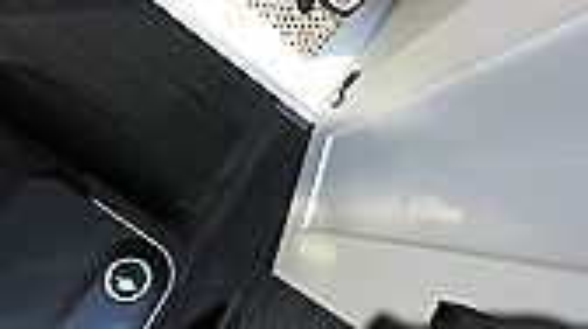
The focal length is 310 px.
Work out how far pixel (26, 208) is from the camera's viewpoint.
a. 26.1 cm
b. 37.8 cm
b

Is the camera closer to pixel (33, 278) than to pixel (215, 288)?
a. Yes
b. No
a

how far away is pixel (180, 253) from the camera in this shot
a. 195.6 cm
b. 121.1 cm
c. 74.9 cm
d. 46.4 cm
d

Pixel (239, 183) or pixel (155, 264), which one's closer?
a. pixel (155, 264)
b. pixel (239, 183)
a

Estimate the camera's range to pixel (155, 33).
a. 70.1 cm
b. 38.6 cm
a

